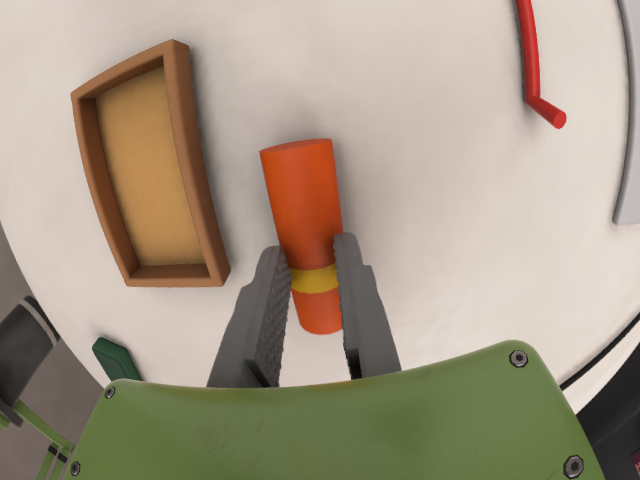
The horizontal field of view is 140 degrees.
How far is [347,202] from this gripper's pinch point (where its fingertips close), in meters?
0.033

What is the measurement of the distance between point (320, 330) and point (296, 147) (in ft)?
0.348

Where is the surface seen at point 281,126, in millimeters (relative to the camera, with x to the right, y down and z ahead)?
(-21, -62, 133)

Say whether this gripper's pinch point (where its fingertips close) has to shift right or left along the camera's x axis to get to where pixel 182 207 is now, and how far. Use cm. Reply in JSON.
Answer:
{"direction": "left", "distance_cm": 8.4}

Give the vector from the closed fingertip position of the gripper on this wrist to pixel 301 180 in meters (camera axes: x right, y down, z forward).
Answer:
(-0.004, -0.028, -0.035)

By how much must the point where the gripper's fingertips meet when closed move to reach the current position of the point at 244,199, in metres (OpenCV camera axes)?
(-0.041, -0.027, 0.006)

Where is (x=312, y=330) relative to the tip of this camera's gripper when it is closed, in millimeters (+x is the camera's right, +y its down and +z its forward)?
(0, 53, 9)

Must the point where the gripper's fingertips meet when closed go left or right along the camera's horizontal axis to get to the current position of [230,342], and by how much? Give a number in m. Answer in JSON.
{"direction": "left", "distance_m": 0.024}

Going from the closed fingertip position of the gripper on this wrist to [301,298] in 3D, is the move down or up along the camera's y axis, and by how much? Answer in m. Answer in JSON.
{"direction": "down", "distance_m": 0.030}

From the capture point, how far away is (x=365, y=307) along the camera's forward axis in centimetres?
7.7

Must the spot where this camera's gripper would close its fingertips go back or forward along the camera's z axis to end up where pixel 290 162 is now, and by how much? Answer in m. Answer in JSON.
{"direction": "back", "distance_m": 0.039}

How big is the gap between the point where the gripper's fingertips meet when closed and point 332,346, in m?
0.111

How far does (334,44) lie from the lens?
0.111m

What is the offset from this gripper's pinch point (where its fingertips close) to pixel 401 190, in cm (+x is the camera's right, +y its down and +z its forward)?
(5.3, -3.2, 0.3)

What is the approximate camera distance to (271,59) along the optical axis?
115 mm

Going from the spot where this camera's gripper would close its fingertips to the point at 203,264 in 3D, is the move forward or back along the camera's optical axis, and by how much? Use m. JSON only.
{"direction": "forward", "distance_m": 0.021}

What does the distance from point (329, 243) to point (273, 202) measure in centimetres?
3.4

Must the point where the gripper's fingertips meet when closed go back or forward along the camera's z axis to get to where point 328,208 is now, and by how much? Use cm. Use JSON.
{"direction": "back", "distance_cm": 2.5}

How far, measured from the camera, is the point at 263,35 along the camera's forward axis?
0.355ft

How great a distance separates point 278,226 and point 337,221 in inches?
1.15
